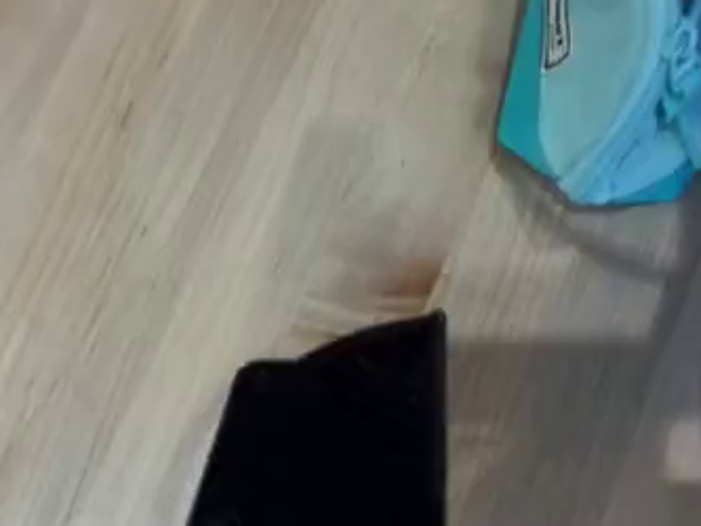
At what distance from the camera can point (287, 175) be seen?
12.47 inches

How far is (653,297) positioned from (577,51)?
3.88 inches

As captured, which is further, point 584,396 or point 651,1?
point 584,396

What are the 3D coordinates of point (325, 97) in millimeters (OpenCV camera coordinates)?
(-10, -68, 321)

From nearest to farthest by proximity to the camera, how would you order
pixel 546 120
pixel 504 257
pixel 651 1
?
1. pixel 651 1
2. pixel 546 120
3. pixel 504 257

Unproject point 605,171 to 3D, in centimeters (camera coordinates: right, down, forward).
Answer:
(8.7, -3.1, 25.4)

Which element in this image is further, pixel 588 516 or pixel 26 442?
pixel 26 442

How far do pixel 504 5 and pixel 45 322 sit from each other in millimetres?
226

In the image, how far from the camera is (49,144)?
33.6cm

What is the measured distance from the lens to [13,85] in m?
0.34

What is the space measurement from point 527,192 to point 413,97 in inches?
2.41

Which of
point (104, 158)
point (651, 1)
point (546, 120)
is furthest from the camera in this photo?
point (104, 158)

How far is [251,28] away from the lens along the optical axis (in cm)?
33.2

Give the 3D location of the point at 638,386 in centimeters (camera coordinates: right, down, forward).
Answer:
(10.9, 4.7, 27.9)

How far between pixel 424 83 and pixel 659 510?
7.50 inches

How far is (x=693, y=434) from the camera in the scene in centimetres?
27.2

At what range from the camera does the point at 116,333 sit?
315 millimetres

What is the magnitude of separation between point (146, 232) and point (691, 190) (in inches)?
8.60

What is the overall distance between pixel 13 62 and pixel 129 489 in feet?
0.61

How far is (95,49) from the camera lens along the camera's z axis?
34.1 centimetres

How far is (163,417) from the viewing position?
0.31 m

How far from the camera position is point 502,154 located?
304 millimetres
